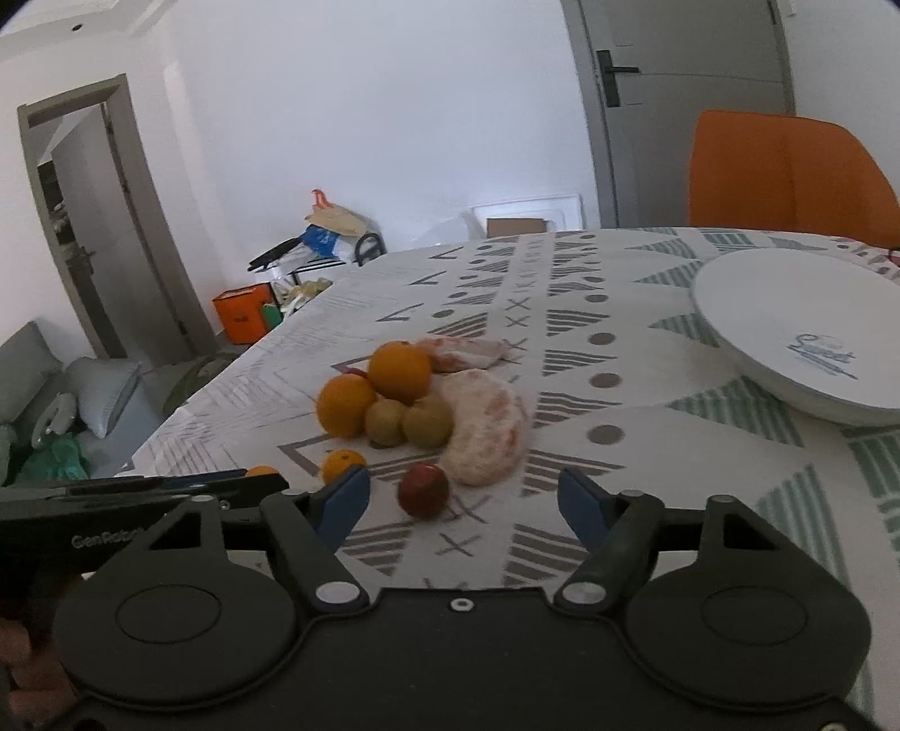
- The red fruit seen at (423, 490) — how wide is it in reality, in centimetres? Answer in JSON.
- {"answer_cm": 2.4}
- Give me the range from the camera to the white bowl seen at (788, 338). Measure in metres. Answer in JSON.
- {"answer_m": 0.226}
